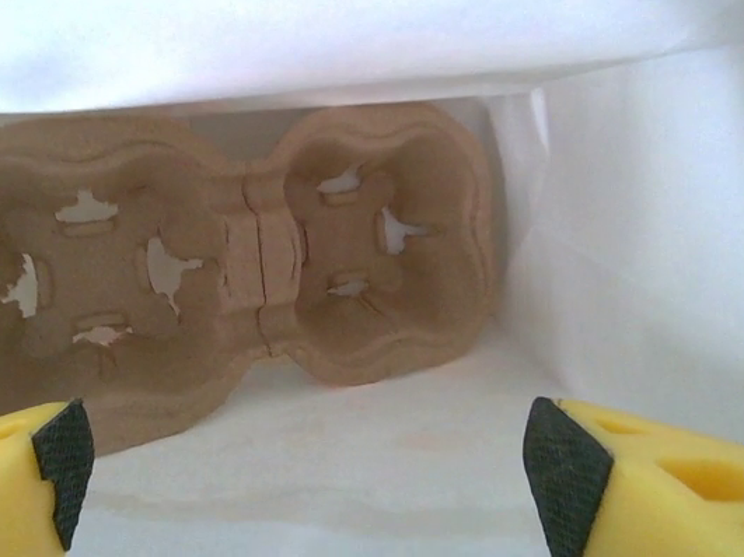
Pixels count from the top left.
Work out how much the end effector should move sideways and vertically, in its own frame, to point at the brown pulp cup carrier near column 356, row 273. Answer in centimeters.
Right: 2.5 cm, down: 6.2 cm.
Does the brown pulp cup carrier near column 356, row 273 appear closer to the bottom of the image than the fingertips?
No.
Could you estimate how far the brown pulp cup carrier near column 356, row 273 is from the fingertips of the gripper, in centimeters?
About 16.7 cm.
